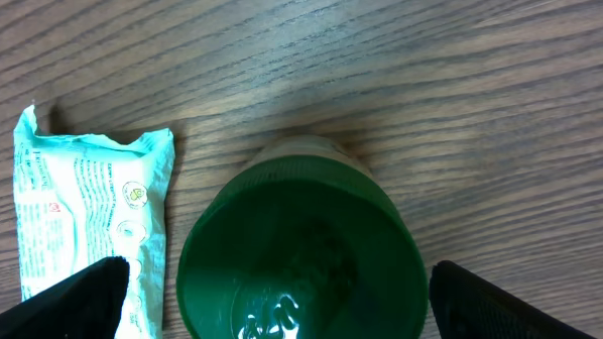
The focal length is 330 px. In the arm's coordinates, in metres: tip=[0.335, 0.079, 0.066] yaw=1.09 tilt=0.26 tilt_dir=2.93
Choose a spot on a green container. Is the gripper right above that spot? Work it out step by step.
Green container: at (304, 248)
Spot straight below the gripper: (280, 276)
Error right in the image ~ 0.006 m
Error up in the image ~ 0.016 m
Image right, in the arm's axes = (cos(yaw), sin(yaw)) = (cos(1.09), sin(1.09)) = (0.462, 0.887)
Image up, in the arm's axes = (-sin(yaw), cos(yaw)) = (-0.887, 0.462)
Move = error right * image right + error up * image up = 0.006 * (0.462, 0.887) + 0.016 * (-0.887, 0.462) = (-0.011, 0.013) m
Goal = tip + move = (0.335, 0.079) + (-0.011, 0.013) = (0.324, 0.092) m
Length of the move = sqrt((-0.011)**2 + 0.013**2) = 0.017 m
Lined up (within 0.02 m)? 0.017 < 0.02, so yes
